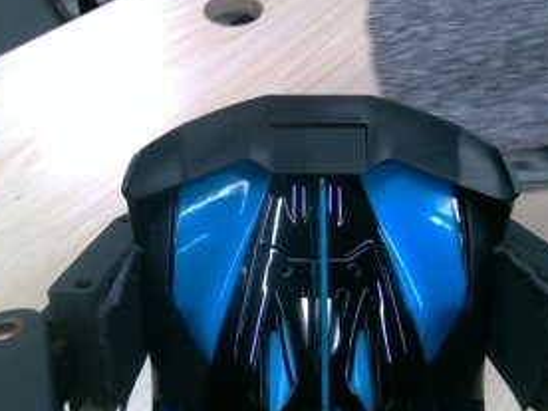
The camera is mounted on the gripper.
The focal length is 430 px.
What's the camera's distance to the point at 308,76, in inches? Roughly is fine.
Roughly 12 inches.
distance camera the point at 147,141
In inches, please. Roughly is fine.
Around 11 inches.
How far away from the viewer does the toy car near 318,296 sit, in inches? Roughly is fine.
Roughly 3 inches from the viewpoint.
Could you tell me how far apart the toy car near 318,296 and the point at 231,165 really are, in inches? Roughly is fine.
About 1 inch, straight-line.
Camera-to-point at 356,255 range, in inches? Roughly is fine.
It's 3 inches away.
